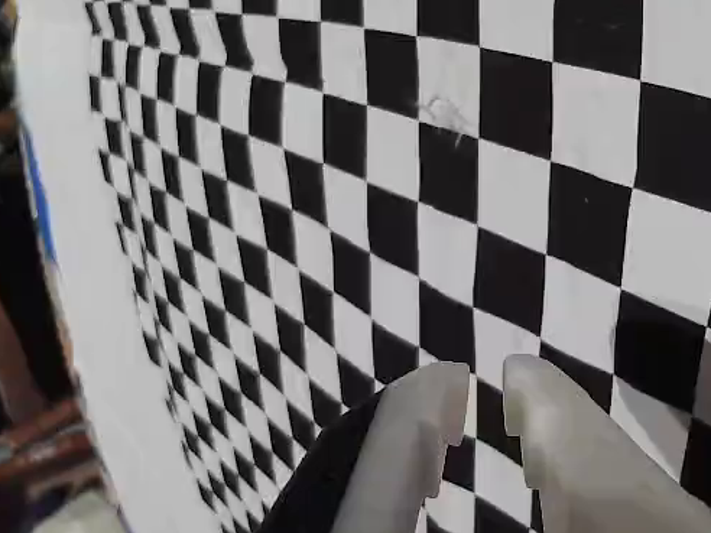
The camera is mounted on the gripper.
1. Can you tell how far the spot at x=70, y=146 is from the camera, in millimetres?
around 454 millimetres
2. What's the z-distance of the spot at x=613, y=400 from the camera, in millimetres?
around 156 millimetres
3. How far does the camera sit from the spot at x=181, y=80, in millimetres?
around 283 millimetres
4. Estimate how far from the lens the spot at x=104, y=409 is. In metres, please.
around 0.600 metres
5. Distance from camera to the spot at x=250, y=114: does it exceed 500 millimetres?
no
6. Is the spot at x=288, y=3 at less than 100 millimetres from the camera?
no
